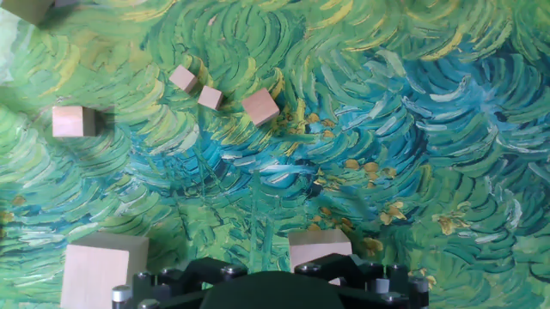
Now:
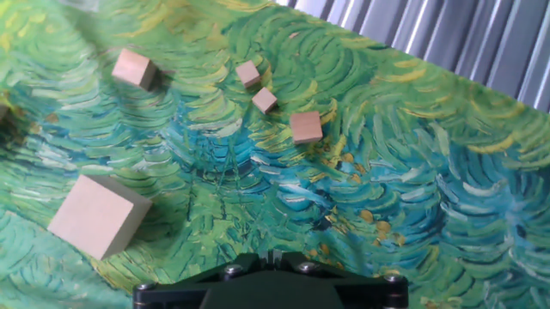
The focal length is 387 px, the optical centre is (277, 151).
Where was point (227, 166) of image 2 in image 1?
[203, 174]
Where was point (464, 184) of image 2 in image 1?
[431, 95]
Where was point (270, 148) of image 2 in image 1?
[236, 141]
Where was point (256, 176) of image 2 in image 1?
[234, 172]
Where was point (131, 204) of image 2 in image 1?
[127, 252]
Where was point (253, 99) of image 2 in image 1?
[199, 101]
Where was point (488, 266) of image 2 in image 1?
[482, 161]
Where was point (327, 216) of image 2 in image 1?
[316, 181]
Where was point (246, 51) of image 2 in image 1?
[172, 57]
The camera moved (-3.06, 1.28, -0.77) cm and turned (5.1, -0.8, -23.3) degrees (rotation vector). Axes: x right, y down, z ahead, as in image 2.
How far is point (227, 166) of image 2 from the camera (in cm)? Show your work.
Match in image 1: (203, 174)
Lens distortion: small
With the camera's turn undone = (203, 174) rotated by (-5.1, 0.8, 23.3) degrees = (198, 177)
Shift in x = 198 - 227 = -29 px
Pixels from centre = 198 - 277 = -79 px
Depth = (focal length * move right - pixels from centre * move ahead) / shift = (387 * (-3.06) - (-79) * (-0.77)) / (-29) = (-1184.22 - 60.83) / (-29) = -1245.05 / (-29) = 42.9 cm
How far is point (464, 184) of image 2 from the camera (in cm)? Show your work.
Match in image 1: (431, 95)
Lens distortion: small
With the camera's turn undone = (431, 95) rotated by (-5.1, 0.8, 23.3) degrees = (440, 195)
Shift in x = 440 - 464 = -24 px
Pixels from centre = 440 - 277 = 163 px
Depth = (focal length * move right - pixels from centre * move ahead) / shift = (387 * (-3.06) - 163 * (-0.77)) / (-24) = (-1184.22 - (-125.51)) / (-24) = -1058.71 / (-24) = 44.1 cm
